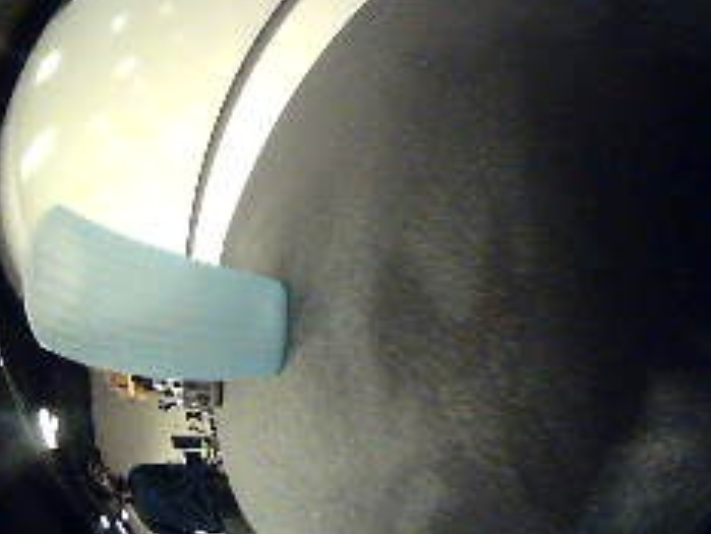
Please compute the straight-line distance between point (337, 276) and point (498, 157). Report lengths in mm. Answer in JSON.
Answer:
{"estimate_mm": 88}
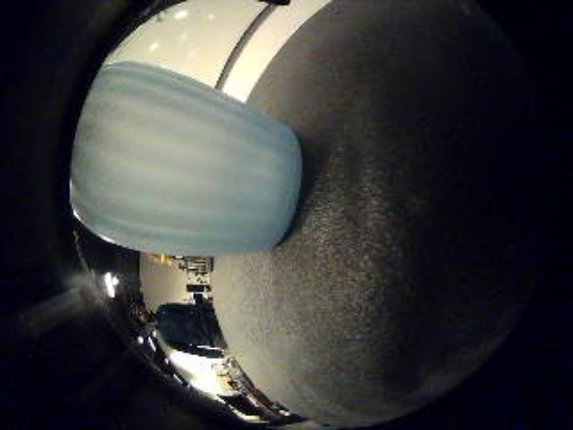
Please compute the straight-line distance between point (414, 83) and point (249, 275). Report lengths in mm. Answer in JSON.
Answer:
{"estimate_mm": 162}
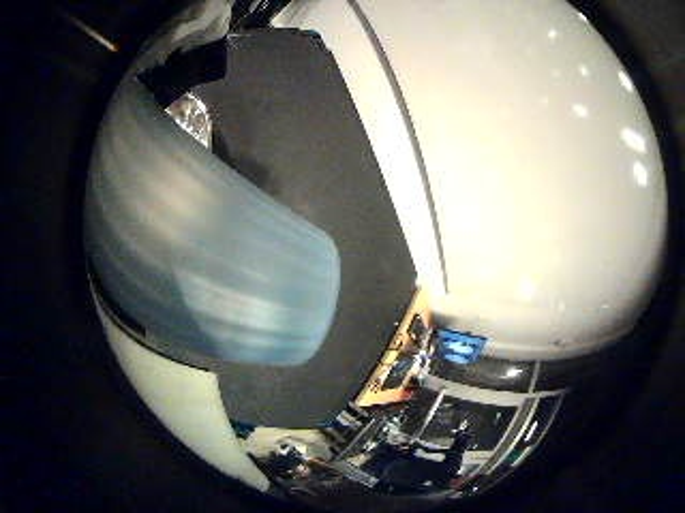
Please compute the straight-line distance between point (384, 289) and point (435, 291). Report lengths in mm. Answer in JSON.
Answer:
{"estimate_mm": 504}
